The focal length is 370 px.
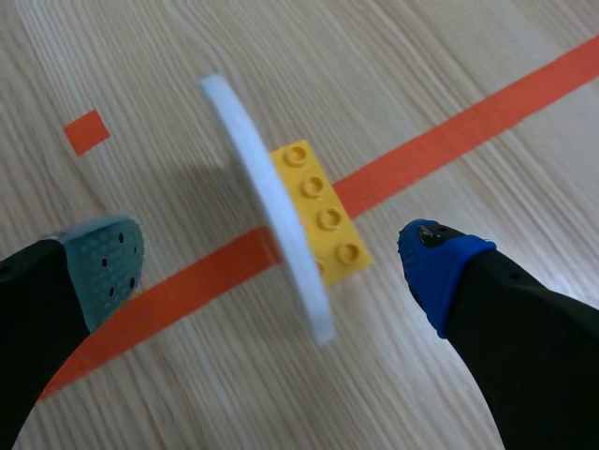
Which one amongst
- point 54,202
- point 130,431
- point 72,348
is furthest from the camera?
point 54,202

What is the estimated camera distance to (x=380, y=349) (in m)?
0.164

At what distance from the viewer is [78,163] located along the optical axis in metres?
0.193

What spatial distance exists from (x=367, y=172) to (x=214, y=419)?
0.443ft

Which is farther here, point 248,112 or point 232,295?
point 248,112

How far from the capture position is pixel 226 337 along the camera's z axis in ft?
0.551

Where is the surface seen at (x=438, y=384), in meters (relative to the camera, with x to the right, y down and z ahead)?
(0.059, 0.071, 0.160)

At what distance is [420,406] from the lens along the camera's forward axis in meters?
0.158

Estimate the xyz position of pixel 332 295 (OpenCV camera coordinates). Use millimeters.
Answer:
(13, 34, 170)

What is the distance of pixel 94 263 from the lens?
0.323 feet

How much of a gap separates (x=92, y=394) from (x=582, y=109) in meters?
0.280

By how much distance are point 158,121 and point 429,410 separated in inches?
7.65

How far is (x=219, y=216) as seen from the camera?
0.182 m

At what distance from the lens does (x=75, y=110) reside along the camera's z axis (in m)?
0.201

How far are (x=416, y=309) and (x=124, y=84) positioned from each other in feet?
0.644

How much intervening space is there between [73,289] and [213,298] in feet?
0.276

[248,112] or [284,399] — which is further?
[248,112]

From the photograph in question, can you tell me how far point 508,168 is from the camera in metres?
0.183

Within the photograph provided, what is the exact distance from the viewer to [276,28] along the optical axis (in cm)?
20.9

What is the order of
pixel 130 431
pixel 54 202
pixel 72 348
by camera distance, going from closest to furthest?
pixel 72 348, pixel 130 431, pixel 54 202

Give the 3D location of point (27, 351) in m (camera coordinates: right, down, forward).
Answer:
(-0.062, 0.029, 0.080)

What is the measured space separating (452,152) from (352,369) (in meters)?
0.117

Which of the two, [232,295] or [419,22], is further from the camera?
[419,22]
